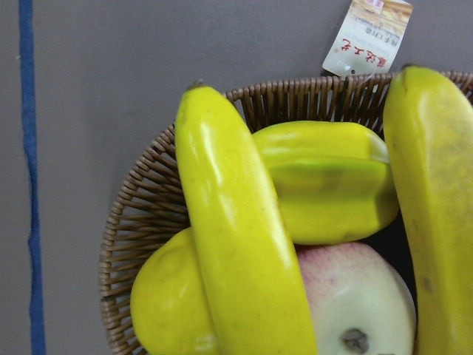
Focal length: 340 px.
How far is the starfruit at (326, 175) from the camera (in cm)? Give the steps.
Physical size ≈ 6.8 cm
Endpoints: (316, 122), (339, 242)
Size in the image = √((339 − 316)² + (242 − 122)²) = 122 px
Distance from the camera = focal length × physical size ÷ size in the image = 340 × 6.8 ÷ 122 = 19.0 cm
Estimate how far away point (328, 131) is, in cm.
19.2
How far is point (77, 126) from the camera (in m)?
0.241
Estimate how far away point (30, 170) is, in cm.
24.0
